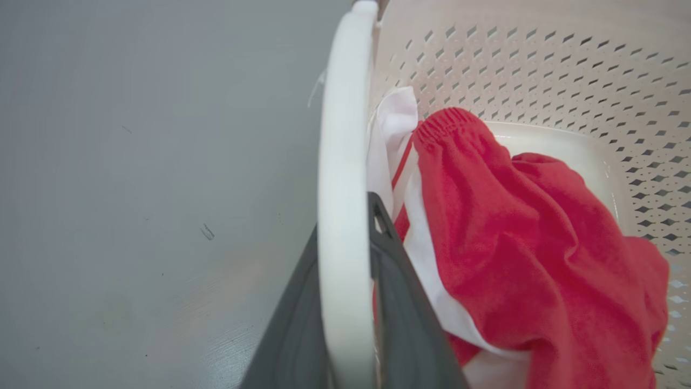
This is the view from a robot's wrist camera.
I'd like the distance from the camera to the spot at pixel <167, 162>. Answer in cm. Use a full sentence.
The distance from the camera to the spot at pixel <167, 162> is 37 centimetres.
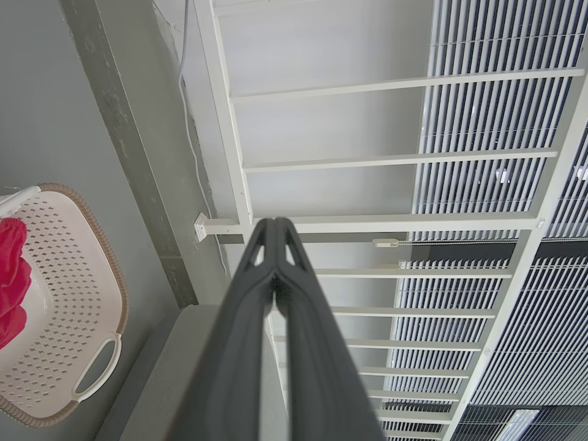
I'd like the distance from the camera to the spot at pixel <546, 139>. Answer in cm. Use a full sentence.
The distance from the camera to the spot at pixel <546, 139> is 76 centimetres.
